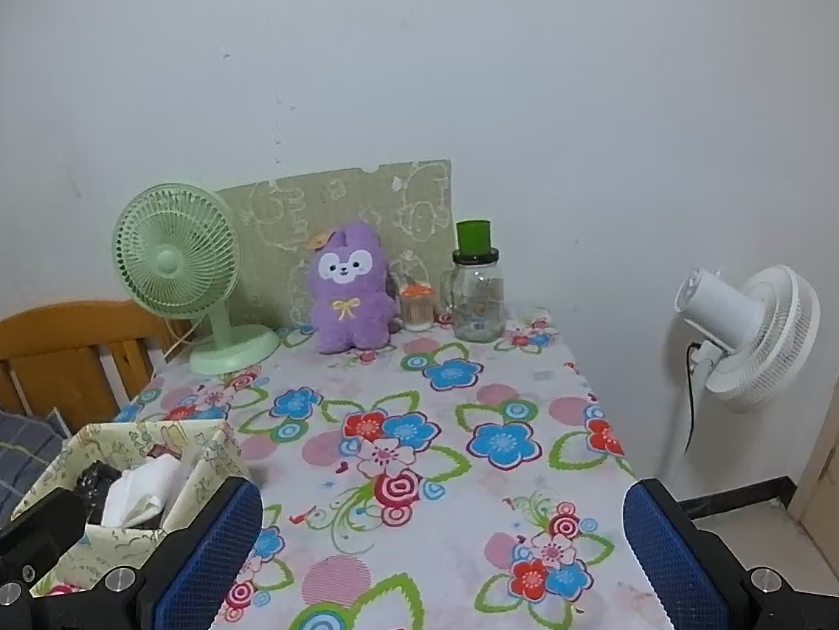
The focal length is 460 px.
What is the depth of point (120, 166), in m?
0.69
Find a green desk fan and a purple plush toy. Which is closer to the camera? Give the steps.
Green desk fan: at (176, 247), depth ≈ 56.2 cm
Purple plush toy: at (348, 273), depth ≈ 72.0 cm
Compare the depths: 56.2 < 72.0
Answer: green desk fan
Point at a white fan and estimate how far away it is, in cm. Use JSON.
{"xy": [758, 326], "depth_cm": 65.5}
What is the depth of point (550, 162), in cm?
73.9
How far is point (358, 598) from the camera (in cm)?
31.9
